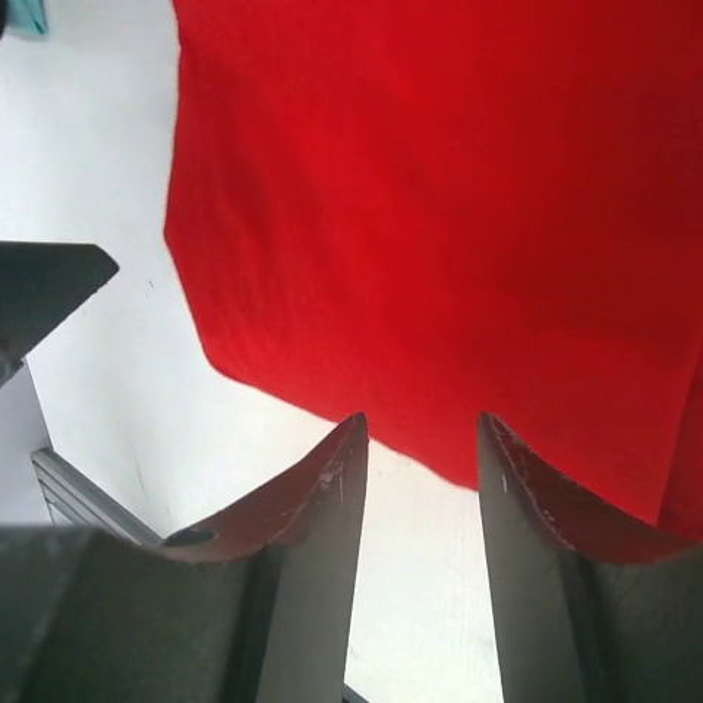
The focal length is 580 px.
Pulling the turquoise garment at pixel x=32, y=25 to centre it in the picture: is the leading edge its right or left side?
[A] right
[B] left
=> [A] right
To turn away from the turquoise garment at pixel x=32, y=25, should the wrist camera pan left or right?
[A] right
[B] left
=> [A] right
